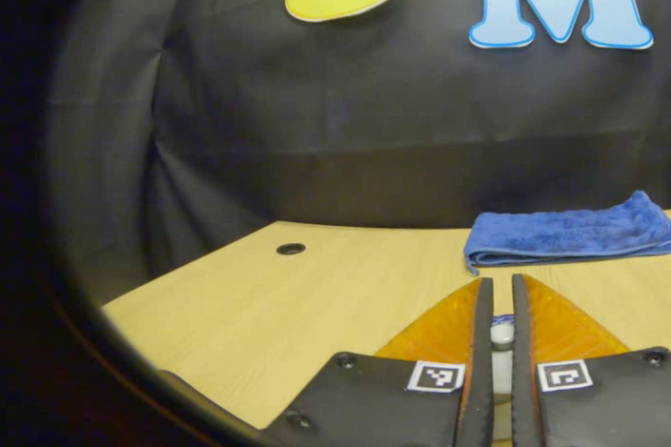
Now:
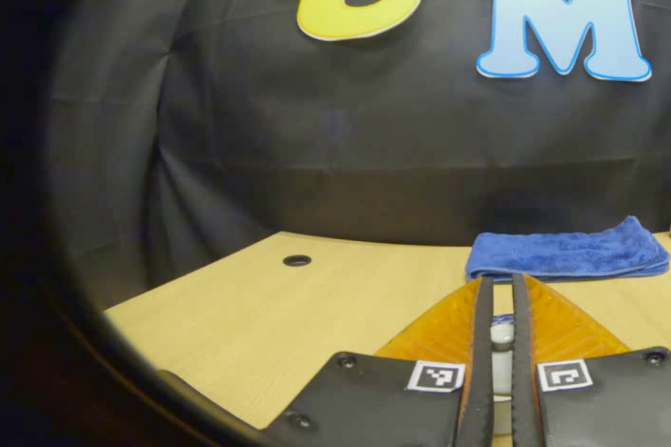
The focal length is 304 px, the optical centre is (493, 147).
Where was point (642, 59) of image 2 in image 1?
[643, 27]
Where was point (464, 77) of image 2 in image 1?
[457, 50]
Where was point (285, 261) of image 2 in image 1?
[279, 250]
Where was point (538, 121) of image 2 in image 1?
[536, 93]
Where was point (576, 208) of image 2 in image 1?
[581, 184]
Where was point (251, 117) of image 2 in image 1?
[242, 105]
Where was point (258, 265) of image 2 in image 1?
[252, 255]
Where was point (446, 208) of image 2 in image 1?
[444, 187]
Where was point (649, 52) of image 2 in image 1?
[649, 20]
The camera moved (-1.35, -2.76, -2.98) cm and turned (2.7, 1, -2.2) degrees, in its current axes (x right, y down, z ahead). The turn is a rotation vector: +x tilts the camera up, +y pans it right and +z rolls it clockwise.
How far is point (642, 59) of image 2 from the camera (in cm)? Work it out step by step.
Match in image 1: (643, 27)
Lens distortion: too large to triangulate
Depth ≈ 59.8 cm
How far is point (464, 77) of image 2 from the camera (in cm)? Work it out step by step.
Match in image 1: (457, 50)
Lens distortion: too large to triangulate
Depth ≈ 57.9 cm
